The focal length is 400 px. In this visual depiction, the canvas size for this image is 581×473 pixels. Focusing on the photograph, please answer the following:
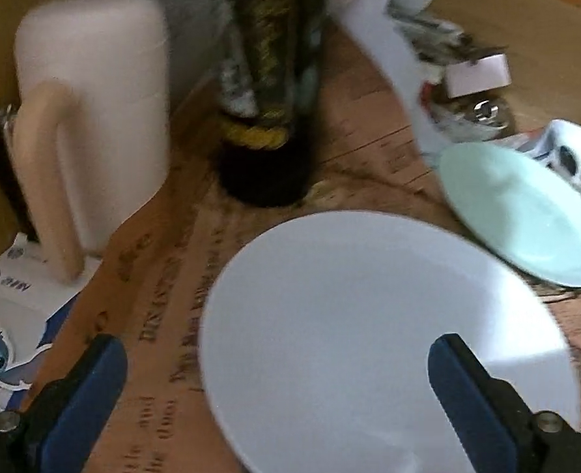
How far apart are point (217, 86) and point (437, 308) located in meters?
0.194

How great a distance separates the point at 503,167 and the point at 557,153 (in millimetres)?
85

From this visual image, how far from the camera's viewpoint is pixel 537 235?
0.296 m

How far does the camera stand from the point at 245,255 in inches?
8.18

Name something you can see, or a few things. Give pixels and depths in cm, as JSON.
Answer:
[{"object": "dark bottle", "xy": [272, 21], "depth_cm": 19.9}, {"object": "white jug", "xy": [96, 112], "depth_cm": 16.3}, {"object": "table", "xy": [161, 301], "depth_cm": 22.1}, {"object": "white plate", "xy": [383, 380], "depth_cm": 18.4}]

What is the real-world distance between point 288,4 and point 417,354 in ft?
0.659

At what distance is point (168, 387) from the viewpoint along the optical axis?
0.573 ft

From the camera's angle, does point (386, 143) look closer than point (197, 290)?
No

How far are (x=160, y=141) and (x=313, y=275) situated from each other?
0.113 metres

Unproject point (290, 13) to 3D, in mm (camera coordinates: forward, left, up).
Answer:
(199, -1, 124)

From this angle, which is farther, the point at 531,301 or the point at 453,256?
the point at 453,256

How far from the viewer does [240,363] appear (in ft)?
0.534

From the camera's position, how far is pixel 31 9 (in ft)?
0.503

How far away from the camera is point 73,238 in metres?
0.168

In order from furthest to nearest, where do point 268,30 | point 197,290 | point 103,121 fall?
point 197,290 → point 268,30 → point 103,121

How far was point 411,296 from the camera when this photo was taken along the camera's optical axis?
22.7 centimetres

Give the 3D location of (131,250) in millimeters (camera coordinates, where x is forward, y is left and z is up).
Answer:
(213, 89, -8)

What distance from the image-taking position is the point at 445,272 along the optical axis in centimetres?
23.8
